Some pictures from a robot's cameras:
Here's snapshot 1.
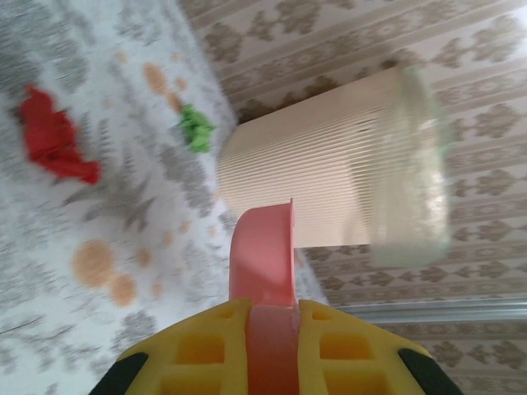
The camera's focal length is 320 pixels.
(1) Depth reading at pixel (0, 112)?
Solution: Looks like 23.2 centimeters.
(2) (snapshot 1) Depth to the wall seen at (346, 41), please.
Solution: That's 51.7 centimeters.
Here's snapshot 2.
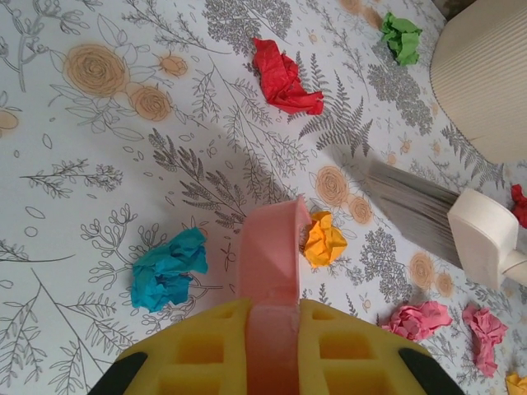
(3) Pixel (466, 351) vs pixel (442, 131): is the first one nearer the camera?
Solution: Yes
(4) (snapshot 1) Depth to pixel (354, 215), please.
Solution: The camera is 44.1 centimeters from pixel (354, 215).
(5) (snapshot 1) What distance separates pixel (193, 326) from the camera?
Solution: About 7.6 centimeters from the camera.
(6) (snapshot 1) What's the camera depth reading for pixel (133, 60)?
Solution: Estimated at 37.0 centimeters.
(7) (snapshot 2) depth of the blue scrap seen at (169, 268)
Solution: Roughly 18.9 centimeters.
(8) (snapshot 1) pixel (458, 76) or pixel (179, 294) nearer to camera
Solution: That would be pixel (179, 294).
